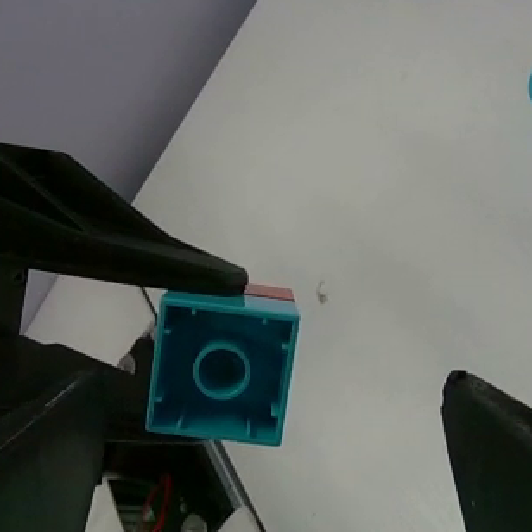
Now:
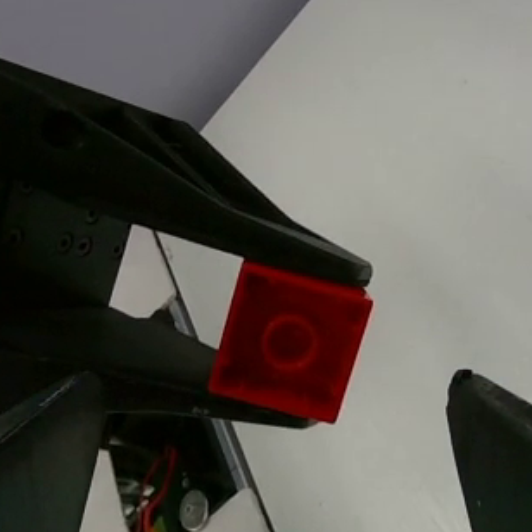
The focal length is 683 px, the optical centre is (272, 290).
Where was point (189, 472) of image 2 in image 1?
[185, 497]
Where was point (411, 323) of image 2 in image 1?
[381, 322]
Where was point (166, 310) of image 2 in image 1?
[147, 337]
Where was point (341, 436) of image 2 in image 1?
[329, 446]
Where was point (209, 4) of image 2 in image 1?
[151, 28]
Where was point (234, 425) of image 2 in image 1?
[224, 446]
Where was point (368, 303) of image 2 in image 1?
moved
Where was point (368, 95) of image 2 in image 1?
[315, 99]
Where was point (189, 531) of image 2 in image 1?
out of view
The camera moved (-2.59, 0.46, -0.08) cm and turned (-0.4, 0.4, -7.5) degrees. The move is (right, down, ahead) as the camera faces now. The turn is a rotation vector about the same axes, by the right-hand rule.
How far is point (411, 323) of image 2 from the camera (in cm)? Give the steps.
Match in image 1: (381, 322)
Lens distortion: small
Corrected for the turn = (381, 322) rotated by (0.4, -0.4, 7.5) degrees = (371, 331)
Parallax in x = 371 - 411 = -40 px
Pixels from centre = 371 - 272 = 99 px
Depth = (focal length · move right - pixels from centre · move ahead) / parallax = (683 · (-2.59) - 99 · (-0.08)) / (-40) = (-1768.97 - (-7.92)) / (-40) = -1761.05 / (-40) = 44.0 cm
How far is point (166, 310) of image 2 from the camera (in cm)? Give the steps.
Match in image 1: (147, 337)
Lens distortion: small
Corrected for the turn = (147, 337) rotated by (0.4, -0.4, 7.5) degrees = (137, 315)
Parallax in x = 137 - 166 = -29 px
Pixels from centre = 137 - 272 = -135 px
Depth = (focal length · move right - pixels from centre · move ahead) / parallax = (683 · (-2.59) - (-135) · (-0.08)) / (-29) = (-1768.97 - 10.8) / (-29) = -1779.77 / (-29) = 61.4 cm
